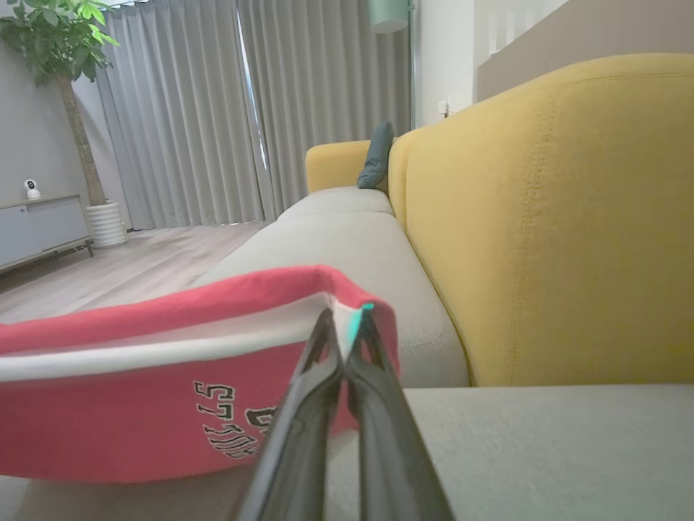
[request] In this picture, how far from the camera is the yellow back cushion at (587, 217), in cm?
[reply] 37.7 cm
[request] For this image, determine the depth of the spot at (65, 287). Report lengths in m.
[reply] 2.065 m
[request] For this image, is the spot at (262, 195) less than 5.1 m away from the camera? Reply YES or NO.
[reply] YES
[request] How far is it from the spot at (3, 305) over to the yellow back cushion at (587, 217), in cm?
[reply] 259.4 cm
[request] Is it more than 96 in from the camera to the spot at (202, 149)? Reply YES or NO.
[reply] YES
